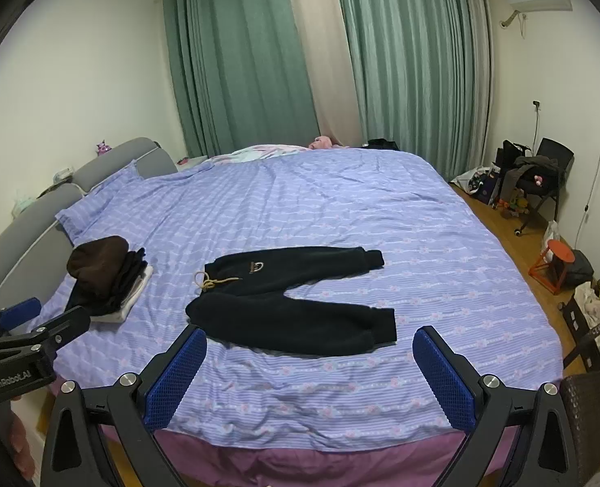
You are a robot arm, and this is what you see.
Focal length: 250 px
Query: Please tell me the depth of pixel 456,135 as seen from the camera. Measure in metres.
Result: around 2.039 metres
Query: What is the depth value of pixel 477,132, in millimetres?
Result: around 1974 millimetres
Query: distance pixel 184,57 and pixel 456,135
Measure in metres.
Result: around 2.877 metres
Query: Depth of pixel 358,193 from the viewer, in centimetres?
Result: around 104.6 centimetres
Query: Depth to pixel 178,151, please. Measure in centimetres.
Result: around 244.6 centimetres
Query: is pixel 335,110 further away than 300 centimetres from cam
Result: no
